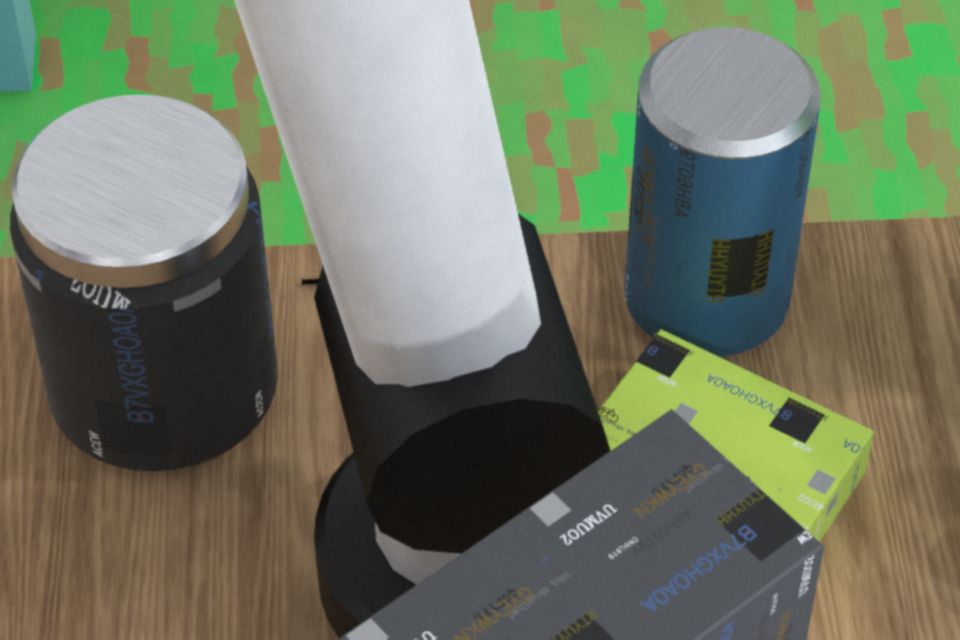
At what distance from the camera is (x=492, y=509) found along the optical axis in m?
0.79

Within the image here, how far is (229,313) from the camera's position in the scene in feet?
2.85

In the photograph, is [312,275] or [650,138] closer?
[650,138]

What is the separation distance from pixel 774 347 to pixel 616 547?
33.5 cm

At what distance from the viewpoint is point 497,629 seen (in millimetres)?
624

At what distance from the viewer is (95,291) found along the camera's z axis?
2.763ft

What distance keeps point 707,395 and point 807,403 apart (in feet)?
0.12

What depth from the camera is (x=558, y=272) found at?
986mm

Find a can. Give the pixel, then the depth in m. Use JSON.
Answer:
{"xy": [719, 187], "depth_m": 0.877}

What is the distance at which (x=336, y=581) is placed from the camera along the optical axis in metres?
0.85

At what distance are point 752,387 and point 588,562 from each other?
289 mm

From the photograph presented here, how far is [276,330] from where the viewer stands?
3.172ft

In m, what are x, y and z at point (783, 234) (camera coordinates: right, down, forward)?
(0.113, -0.032, 0.910)

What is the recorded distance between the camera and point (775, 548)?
0.64 meters

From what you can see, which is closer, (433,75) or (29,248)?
(433,75)

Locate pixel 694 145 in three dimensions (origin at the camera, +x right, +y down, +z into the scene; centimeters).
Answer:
(7.6, -6.2, 86.6)

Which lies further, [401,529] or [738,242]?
[738,242]

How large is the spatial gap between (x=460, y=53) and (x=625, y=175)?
65.02 inches
